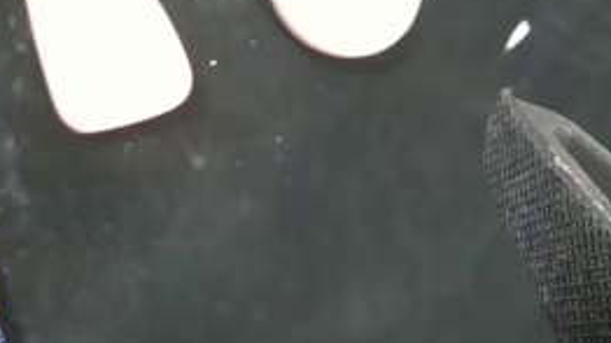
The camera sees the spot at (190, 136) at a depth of 30.8 centimetres.
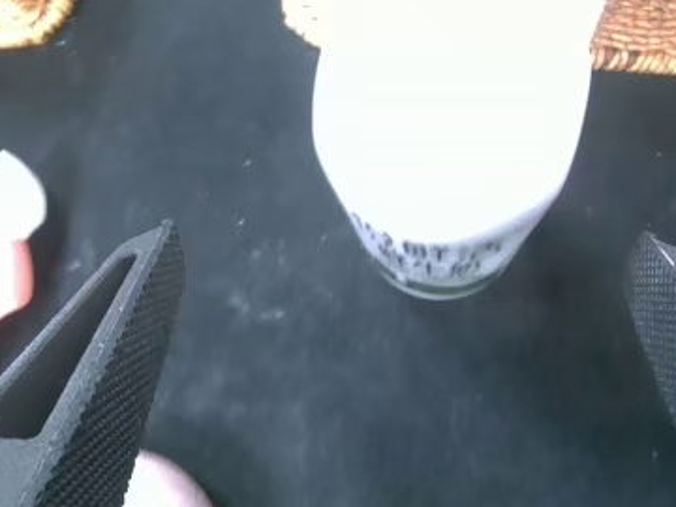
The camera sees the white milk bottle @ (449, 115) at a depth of 11.1 centimetres.
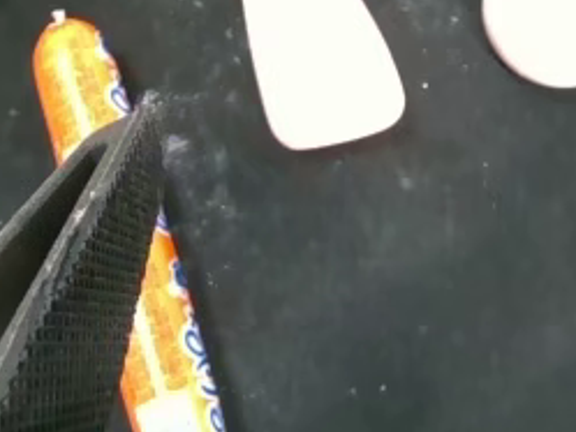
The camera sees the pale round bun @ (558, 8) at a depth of 30.4 centimetres.
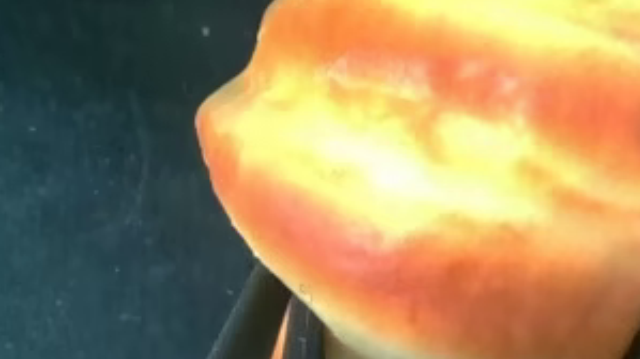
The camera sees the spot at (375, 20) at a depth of 9.1 centimetres.
